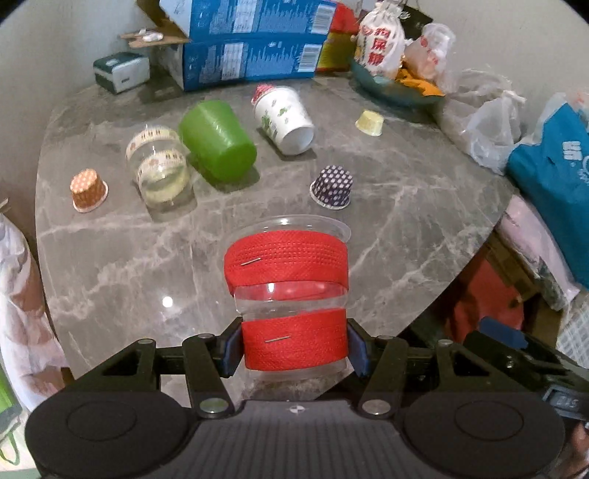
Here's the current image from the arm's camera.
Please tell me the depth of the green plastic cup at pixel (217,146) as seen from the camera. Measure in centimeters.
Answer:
25.0 centimeters
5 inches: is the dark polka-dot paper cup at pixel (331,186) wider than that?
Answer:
no
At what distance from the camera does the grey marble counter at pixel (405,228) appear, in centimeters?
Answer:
30.8 centimeters
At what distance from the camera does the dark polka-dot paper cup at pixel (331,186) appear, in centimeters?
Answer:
27.9 centimeters
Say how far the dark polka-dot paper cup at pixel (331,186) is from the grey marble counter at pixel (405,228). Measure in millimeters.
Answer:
105 millimeters
